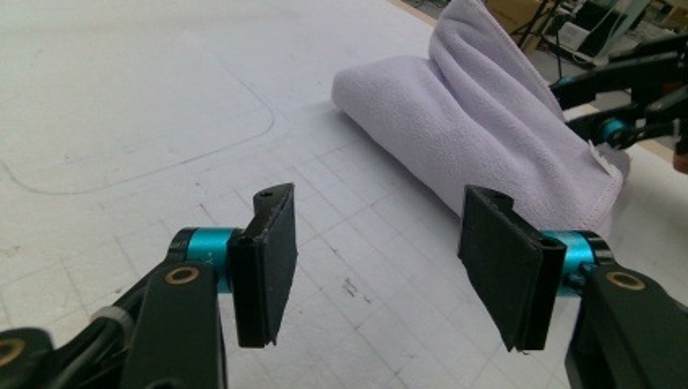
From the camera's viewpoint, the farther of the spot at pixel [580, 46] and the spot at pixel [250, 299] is the spot at pixel [580, 46].
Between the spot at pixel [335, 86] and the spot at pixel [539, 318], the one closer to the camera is the spot at pixel [539, 318].
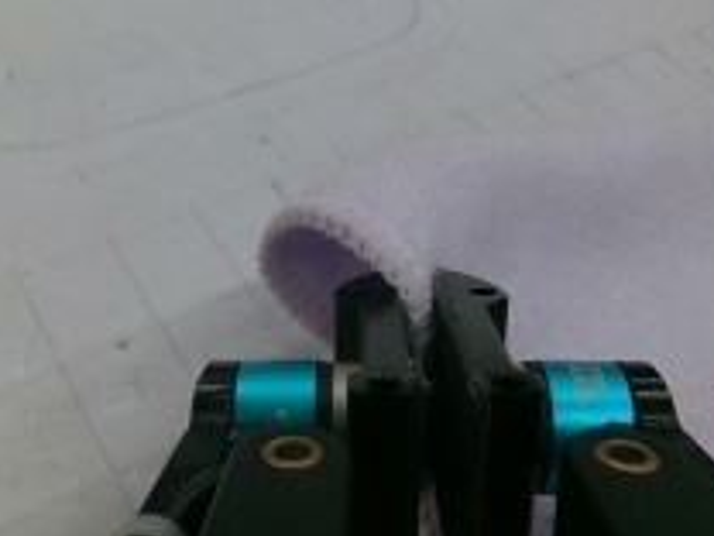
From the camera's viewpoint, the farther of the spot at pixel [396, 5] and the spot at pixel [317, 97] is the spot at pixel [396, 5].
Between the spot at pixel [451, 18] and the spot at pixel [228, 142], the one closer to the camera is the spot at pixel [228, 142].
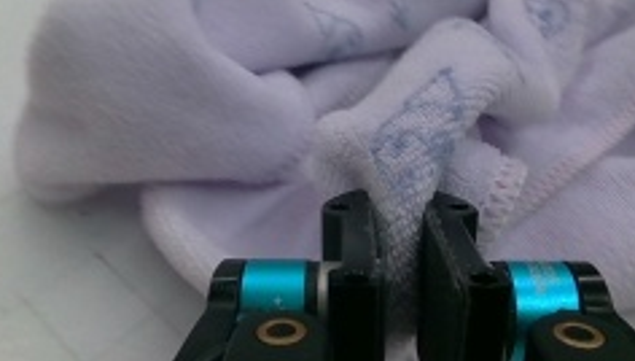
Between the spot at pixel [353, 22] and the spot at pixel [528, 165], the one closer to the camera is the spot at pixel [528, 165].
